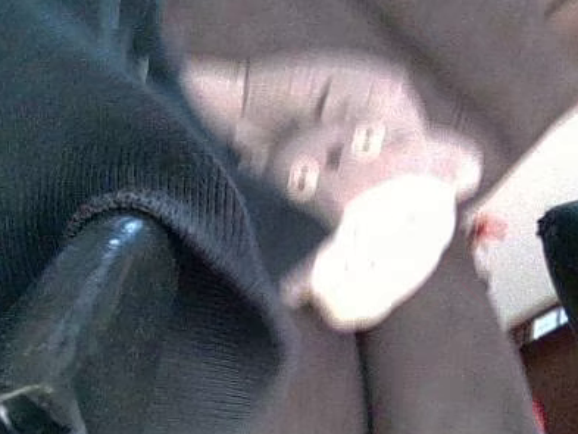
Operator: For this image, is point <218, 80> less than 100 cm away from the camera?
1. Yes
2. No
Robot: 1
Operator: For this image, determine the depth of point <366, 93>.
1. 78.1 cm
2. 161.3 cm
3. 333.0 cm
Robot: 1
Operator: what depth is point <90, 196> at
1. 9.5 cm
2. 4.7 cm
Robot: 1
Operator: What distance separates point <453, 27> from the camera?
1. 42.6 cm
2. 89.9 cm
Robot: 2
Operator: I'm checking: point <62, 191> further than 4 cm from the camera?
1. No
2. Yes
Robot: 2
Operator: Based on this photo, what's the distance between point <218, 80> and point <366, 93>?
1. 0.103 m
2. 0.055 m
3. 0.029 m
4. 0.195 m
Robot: 4
